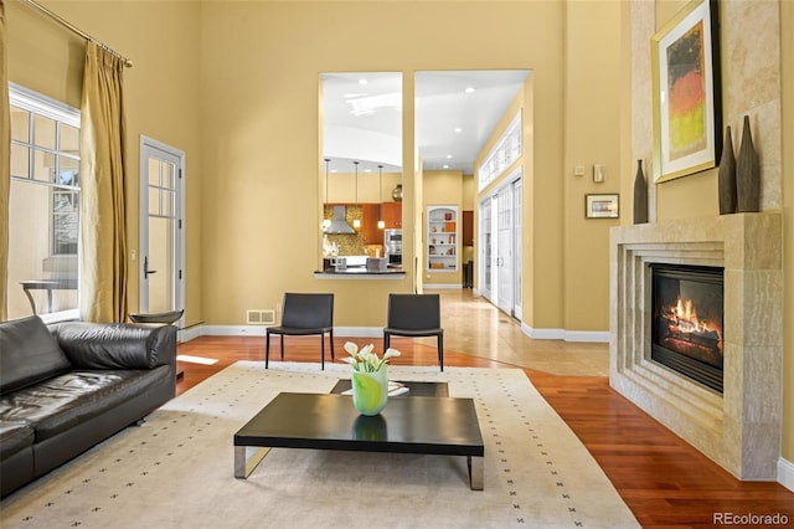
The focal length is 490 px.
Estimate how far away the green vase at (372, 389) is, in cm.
256.2
